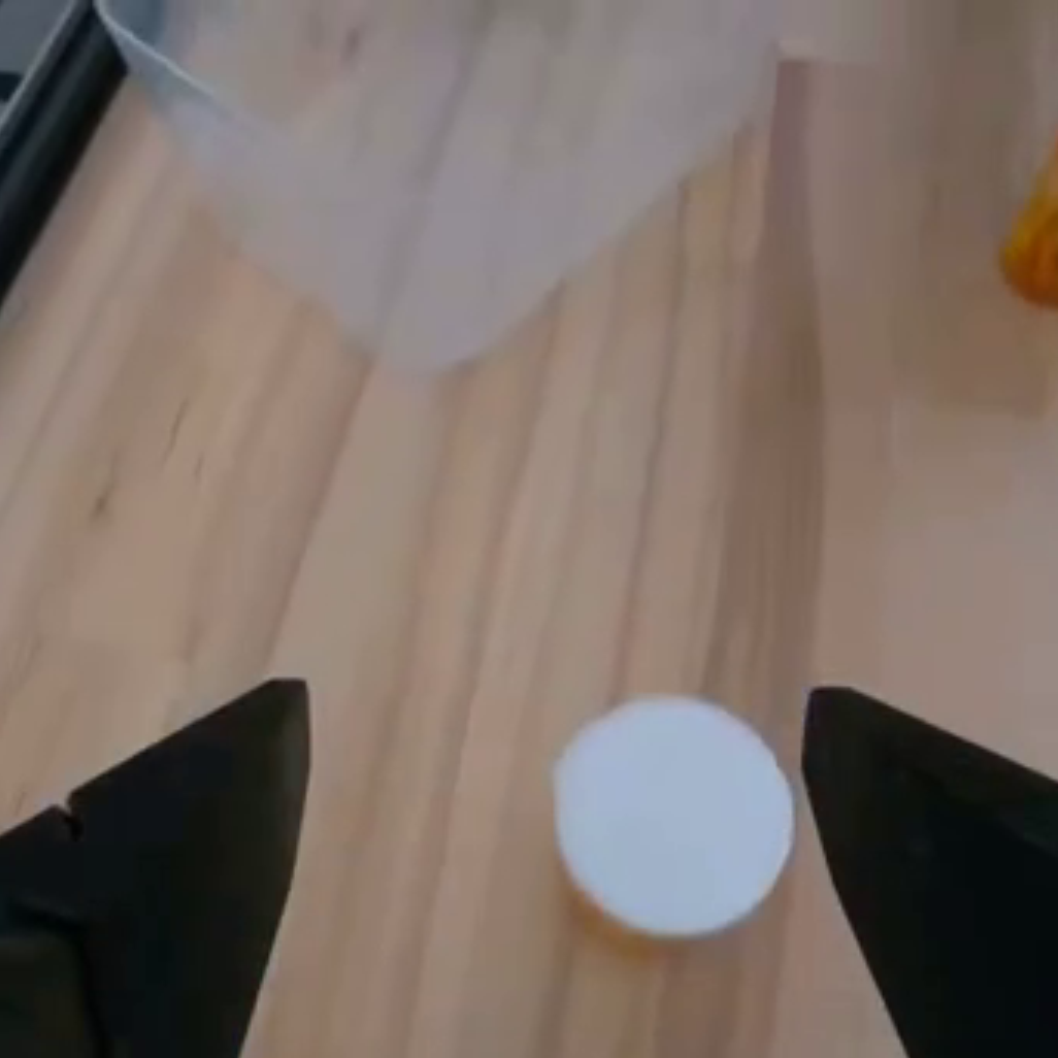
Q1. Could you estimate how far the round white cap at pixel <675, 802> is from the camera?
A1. Around 188 millimetres.

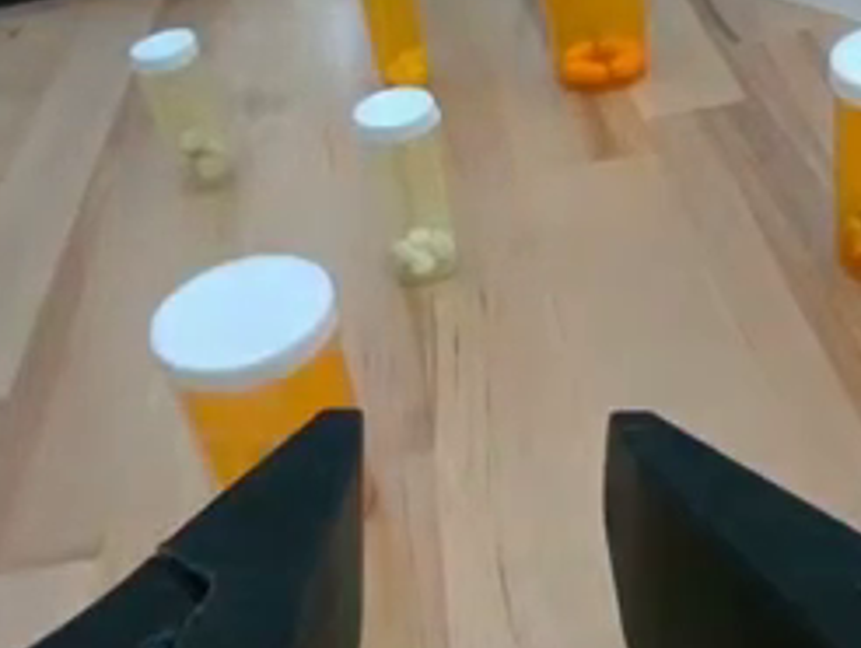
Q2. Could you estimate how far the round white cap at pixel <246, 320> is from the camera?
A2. Around 265 millimetres.

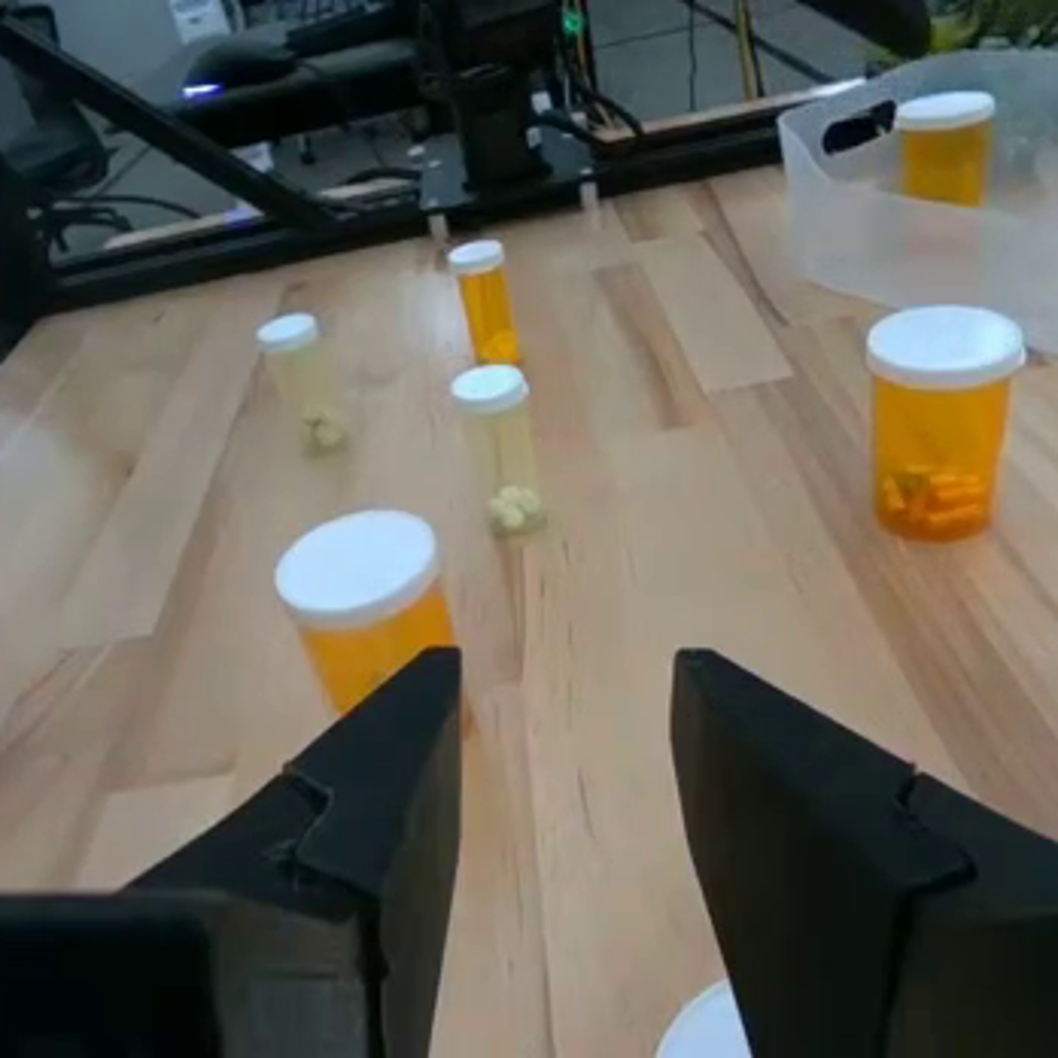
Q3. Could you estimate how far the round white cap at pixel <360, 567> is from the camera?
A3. Around 265 millimetres.

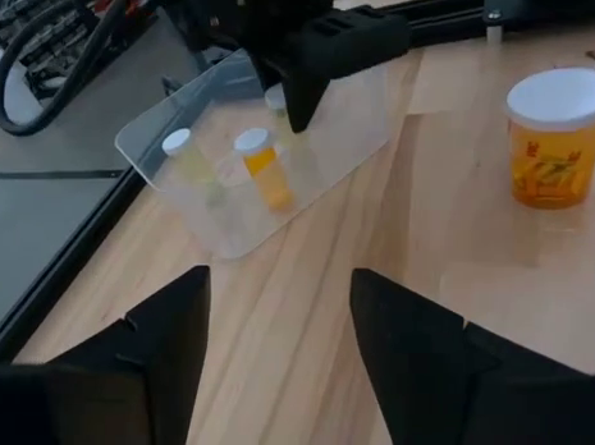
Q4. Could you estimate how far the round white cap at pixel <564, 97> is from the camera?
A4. Around 204 millimetres.

